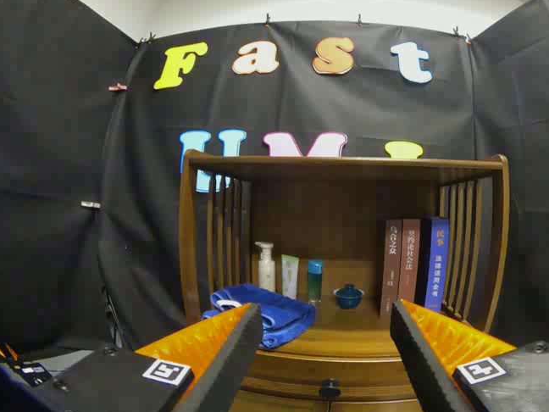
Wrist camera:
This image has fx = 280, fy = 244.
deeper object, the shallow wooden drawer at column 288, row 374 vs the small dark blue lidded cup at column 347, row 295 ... The small dark blue lidded cup
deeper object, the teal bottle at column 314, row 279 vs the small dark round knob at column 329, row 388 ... The teal bottle
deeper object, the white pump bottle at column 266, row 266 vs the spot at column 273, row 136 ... The spot at column 273, row 136
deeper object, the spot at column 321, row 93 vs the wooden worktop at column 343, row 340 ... The spot at column 321, row 93
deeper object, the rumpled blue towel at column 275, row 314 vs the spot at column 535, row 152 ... The spot at column 535, row 152
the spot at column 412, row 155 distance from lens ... 42 inches
